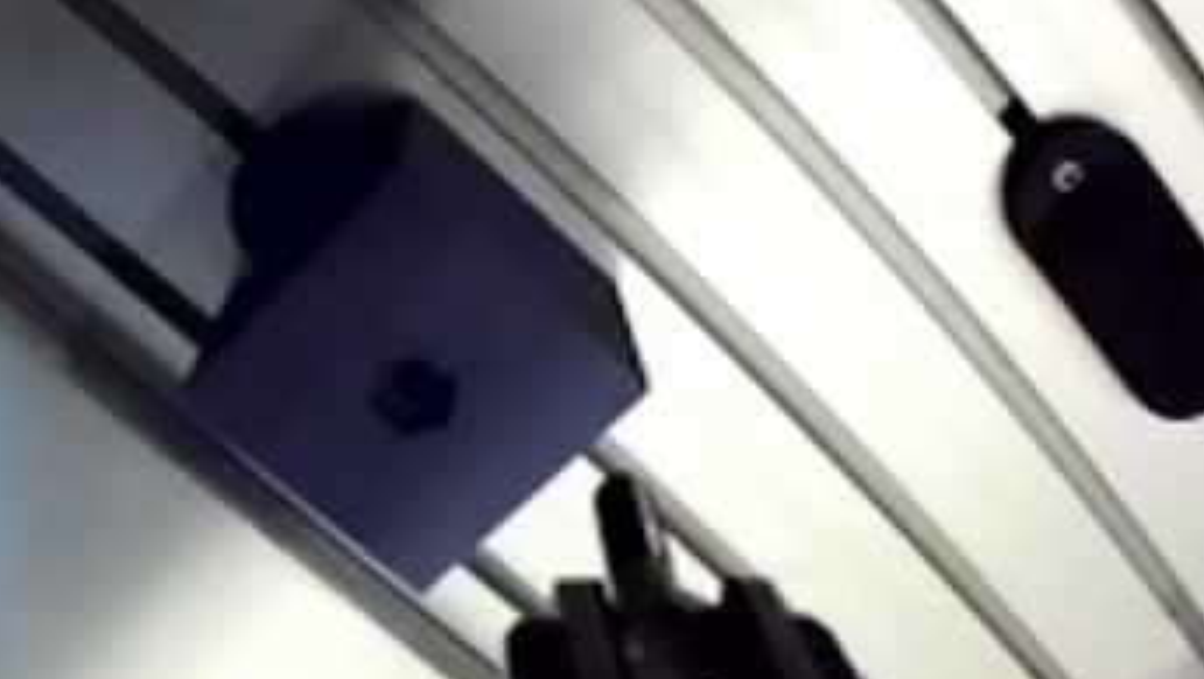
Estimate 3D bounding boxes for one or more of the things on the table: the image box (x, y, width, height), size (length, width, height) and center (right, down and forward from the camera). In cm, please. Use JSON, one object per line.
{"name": "dark gray box", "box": [189, 98, 455, 490], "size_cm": [9.2, 7.9, 6.8], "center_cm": [-4.9, -0.9, 31.9]}

